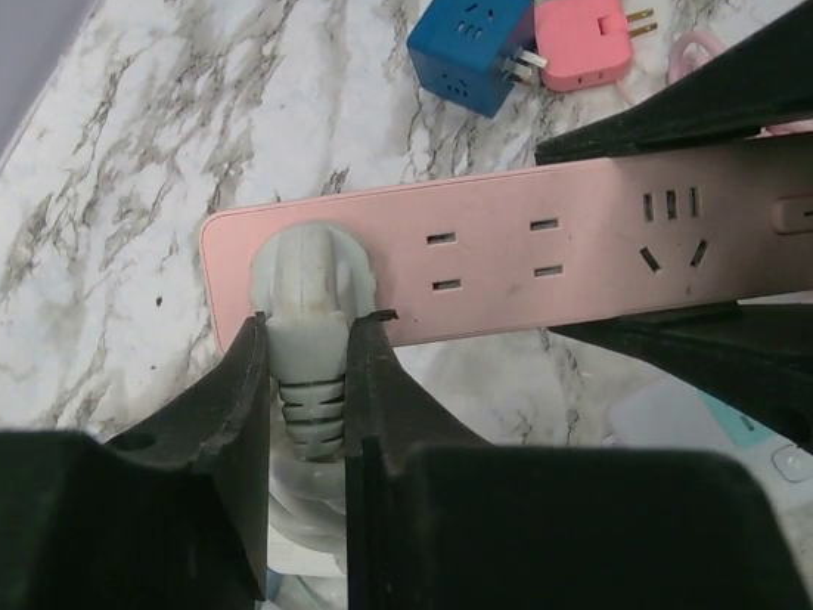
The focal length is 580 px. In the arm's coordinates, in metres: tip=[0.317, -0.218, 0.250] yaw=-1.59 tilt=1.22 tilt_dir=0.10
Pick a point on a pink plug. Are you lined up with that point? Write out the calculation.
Pink plug: pixel (585, 34)
Spot straight below the gripper: (320, 335)
Error right in the image ≈ 0.103 m
Error up in the image ≈ 0.230 m
Image right, in the arm's axes = (cos(yaw), sin(yaw)) = (cos(-1.59), sin(-1.59)) = (-0.019, -1.000)
Image up, in the arm's axes = (-sin(yaw), cos(yaw)) = (1.000, -0.019)
Move = error right · image right + error up · image up = 0.103 · (-0.019, -1.000) + 0.230 · (1.000, -0.019) = (0.228, -0.107) m
New position = tip + move = (0.317, -0.218) + (0.228, -0.107) = (0.545, -0.325) m
Distance to move = √(0.228² + (-0.107)²) = 0.252 m
Lined up (within 0.02 m)? 0.252 ≥ 0.02, so no
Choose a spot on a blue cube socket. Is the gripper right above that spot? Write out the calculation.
Blue cube socket: pixel (477, 25)
Spot straight below the gripper: (320, 335)
Error right in the image ≈ 0.038 m
Error up in the image ≈ 0.222 m
Image right, in the arm's axes = (cos(yaw), sin(yaw)) = (cos(-1.59), sin(-1.59)) = (-0.019, -1.000)
Image up, in the arm's axes = (-sin(yaw), cos(yaw)) = (1.000, -0.019)
Move = error right · image right + error up · image up = 0.038 · (-0.019, -1.000) + 0.222 · (1.000, -0.019) = (0.221, -0.042) m
New position = tip + move = (0.317, -0.218) + (0.221, -0.042) = (0.538, -0.260) m
Distance to move = √(0.221² + (-0.042)²) = 0.225 m
Lined up (within 0.02 m)? 0.225 ≥ 0.02, so no
